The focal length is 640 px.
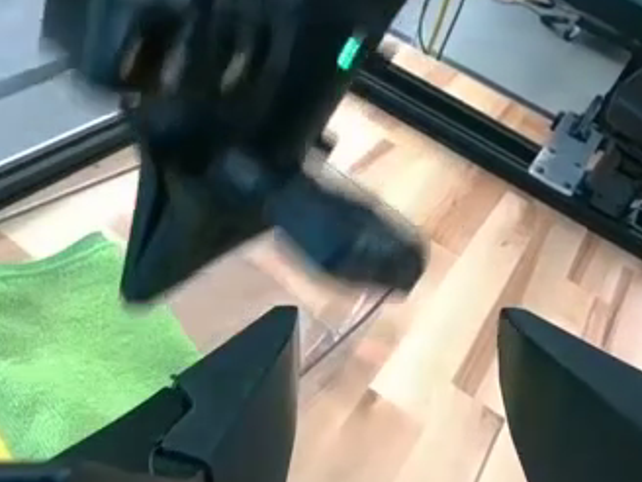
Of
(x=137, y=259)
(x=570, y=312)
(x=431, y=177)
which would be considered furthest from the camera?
(x=431, y=177)

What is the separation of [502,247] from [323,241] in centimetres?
42.1

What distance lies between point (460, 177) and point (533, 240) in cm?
9.7

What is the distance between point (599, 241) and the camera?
2.012 feet

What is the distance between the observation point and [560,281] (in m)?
0.554

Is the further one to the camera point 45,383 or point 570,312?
point 570,312

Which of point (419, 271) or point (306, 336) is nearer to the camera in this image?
point (419, 271)

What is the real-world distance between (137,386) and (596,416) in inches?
10.73

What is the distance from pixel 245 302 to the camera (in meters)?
0.442

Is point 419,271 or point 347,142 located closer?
point 419,271

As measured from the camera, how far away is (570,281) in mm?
558

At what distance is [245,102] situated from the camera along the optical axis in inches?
8.66

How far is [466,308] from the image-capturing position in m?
0.497

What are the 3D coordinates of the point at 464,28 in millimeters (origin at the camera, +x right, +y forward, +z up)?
(741, 3196, 1091)

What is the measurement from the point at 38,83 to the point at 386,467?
195.7 centimetres

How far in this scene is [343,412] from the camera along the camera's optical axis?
400mm

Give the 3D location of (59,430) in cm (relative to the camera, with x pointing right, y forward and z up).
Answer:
(-11.2, 27.7, -8.1)

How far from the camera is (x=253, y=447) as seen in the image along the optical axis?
0.245 ft

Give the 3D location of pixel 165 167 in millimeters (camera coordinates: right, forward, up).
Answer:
(-59, 243, 28)

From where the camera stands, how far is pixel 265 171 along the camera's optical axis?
22.2 cm

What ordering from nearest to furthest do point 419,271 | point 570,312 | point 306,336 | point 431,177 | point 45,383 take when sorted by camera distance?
point 419,271, point 45,383, point 306,336, point 570,312, point 431,177

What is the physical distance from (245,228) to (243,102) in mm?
54

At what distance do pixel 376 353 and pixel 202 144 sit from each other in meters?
0.252
